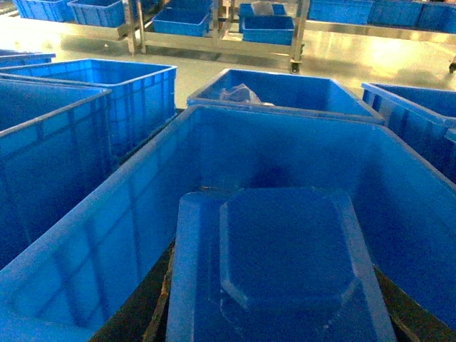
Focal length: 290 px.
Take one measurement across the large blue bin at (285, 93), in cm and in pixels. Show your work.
Actual span ≈ 34.2 cm
Edges: (203, 86), (361, 100)
Apparent span = sqrt((361 - 203)^2 + (100 - 86)^2) = 159 px
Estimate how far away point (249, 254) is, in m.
0.063
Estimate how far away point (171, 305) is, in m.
0.061
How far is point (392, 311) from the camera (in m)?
0.062
